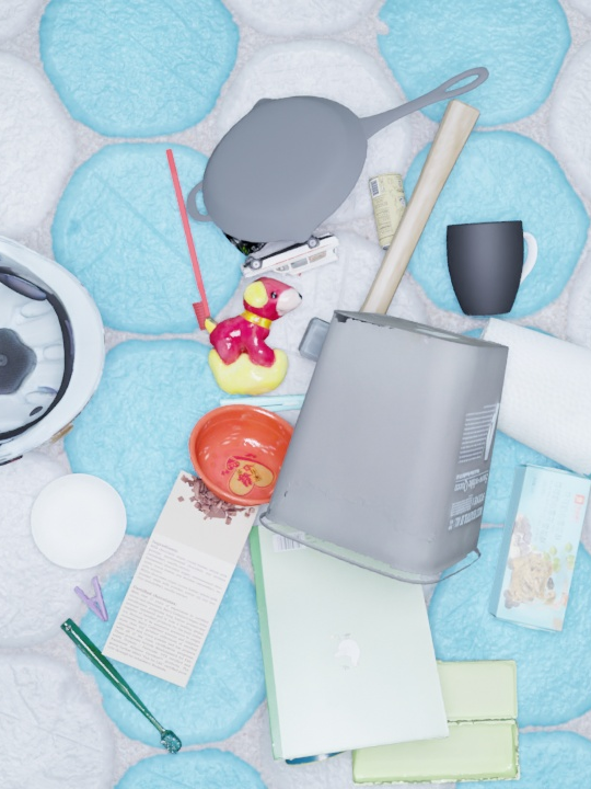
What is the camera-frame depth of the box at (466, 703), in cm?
110.8
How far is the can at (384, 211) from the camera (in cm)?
113.7
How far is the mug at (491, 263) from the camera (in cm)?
112.3
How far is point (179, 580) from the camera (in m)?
1.053
